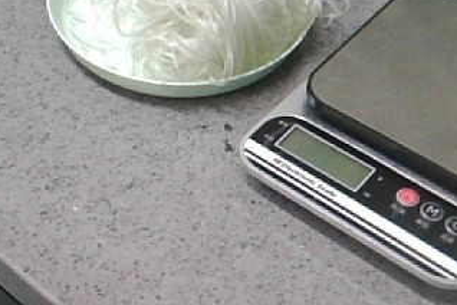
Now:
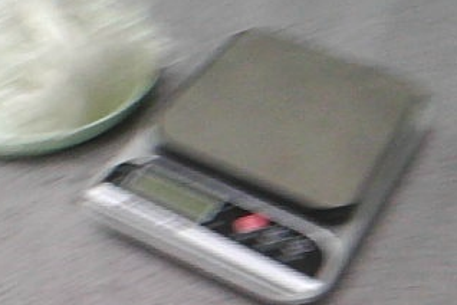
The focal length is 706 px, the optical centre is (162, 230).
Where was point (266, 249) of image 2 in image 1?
[419, 227]
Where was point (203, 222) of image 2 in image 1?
[354, 190]
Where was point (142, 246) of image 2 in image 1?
[292, 205]
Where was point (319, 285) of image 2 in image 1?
out of view
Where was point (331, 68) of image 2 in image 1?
out of view
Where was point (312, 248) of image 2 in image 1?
out of view
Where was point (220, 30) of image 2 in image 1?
out of view
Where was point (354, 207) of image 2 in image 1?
out of view
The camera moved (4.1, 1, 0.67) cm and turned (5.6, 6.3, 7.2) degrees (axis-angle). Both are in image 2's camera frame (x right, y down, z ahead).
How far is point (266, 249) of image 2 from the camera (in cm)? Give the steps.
Same point in image 1: (419, 227)
Lens distortion: small
Corrected for the turn = (419, 227) rotated by (-5.6, -6.3, -7.2) degrees = (337, 269)
Disparity in x = 337 − 266 = 71 px
Pixels from centre = 337 − 162 = 175 px
Depth = (focal length × move right − pixels from centre × move ahead) / disparity = (706 × 4.1 − 175 × 0.67) / 71 = (2894.6 − 117.25) / 71 = 2777.35 / 71 = 39.1 cm
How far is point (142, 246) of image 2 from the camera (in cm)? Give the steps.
Same point in image 1: (292, 205)
Lens distortion: small
Corrected for the turn = (292, 205) rotated by (-5.6, -6.3, -7.2) degrees = (213, 263)
Disparity in x = 213 − 142 = 71 px
Pixels from centre = 213 − 162 = 51 px
Depth = (focal length × move right − pixels from centre × move ahead) / disparity = (706 × 4.1 − 51 × 0.67) / 71 = (2894.6 − 34.17) / 71 = 2860.43 / 71 = 40.3 cm
